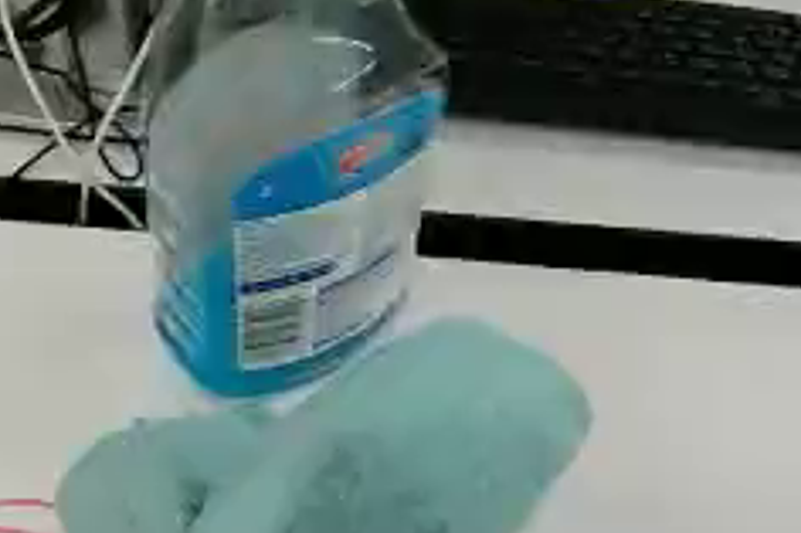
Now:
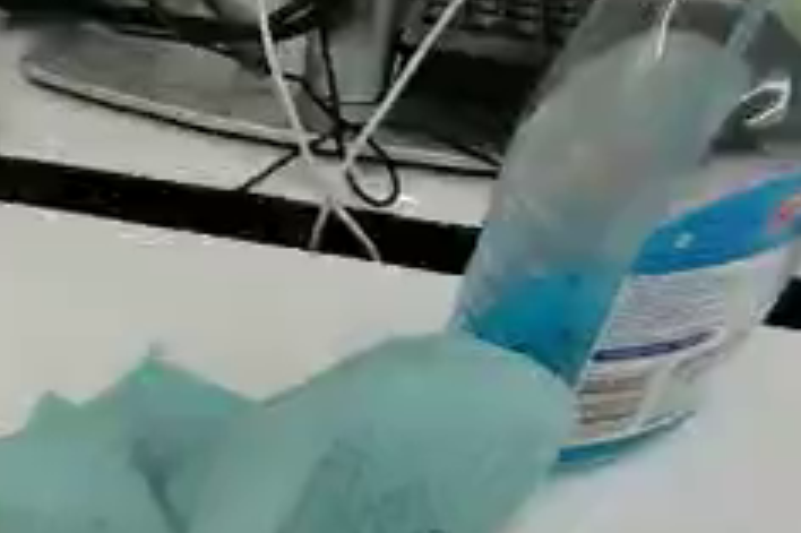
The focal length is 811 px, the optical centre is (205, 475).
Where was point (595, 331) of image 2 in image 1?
[233, 269]
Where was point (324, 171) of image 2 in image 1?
[81, 154]
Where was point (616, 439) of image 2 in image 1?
[298, 360]
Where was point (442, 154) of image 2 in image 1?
hidden
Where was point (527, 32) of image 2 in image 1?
hidden
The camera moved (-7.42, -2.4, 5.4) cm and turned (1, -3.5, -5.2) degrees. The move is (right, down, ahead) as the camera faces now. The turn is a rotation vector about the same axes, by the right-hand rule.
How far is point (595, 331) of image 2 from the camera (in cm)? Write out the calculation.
Same point in image 1: (233, 269)
Lens distortion: small
With the camera's turn undone = (233, 269) rotated by (-1, 3.5, 5.2) degrees = (300, 289)
Shift in x = 300 - 595 = -295 px
Pixels from centre = 300 - 205 = 95 px
Depth = (focal length * move right - pixels from centre * move ahead) / shift = (811 * (-7.42) - 95 * 5.4) / (-295) = (-6017.62 - 513) / (-295) = -6530.62 / (-295) = 22.1 cm
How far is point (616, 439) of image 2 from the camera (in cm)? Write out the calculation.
Same point in image 1: (298, 360)
Lens distortion: small
With the camera's turn undone = (298, 360) rotated by (-1, 3.5, 5.2) degrees = (358, 385)
Shift in x = 358 - 616 = -258 px
Pixels from centre = 358 - 205 = 153 px
Depth = (focal length * move right - pixels from centre * move ahead) / shift = (811 * (-7.42) - 153 * 5.4) / (-258) = (-6017.62 - 826.2) / (-258) = -6843.82 / (-258) = 26.5 cm
